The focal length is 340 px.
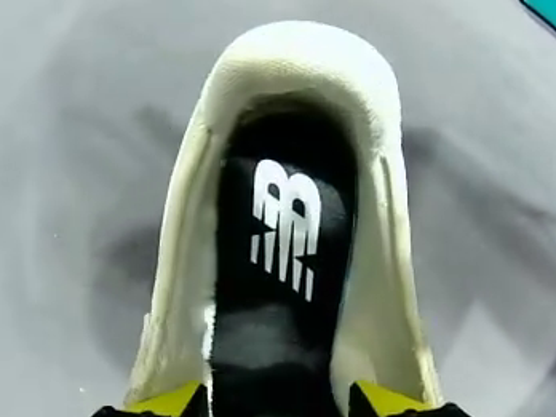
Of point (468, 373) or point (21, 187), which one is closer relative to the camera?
point (21, 187)

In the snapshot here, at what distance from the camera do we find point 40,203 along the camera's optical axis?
16.5 centimetres

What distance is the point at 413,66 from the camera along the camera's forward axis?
0.635ft

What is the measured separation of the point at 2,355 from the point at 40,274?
7.5cm

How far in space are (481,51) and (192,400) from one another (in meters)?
0.276

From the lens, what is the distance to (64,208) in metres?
0.167

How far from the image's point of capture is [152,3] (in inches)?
6.79

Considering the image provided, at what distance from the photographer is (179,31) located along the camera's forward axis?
175 mm

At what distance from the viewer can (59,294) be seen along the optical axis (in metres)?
0.166

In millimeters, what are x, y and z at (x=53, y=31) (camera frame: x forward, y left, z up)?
(164, 144, 124)

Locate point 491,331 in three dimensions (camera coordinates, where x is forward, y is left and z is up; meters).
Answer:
(0.204, -0.160, -0.085)

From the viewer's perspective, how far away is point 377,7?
0.190 meters

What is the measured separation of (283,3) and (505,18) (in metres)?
0.191

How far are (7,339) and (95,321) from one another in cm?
7.6

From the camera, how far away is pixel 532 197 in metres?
0.208

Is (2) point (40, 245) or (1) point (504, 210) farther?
(1) point (504, 210)
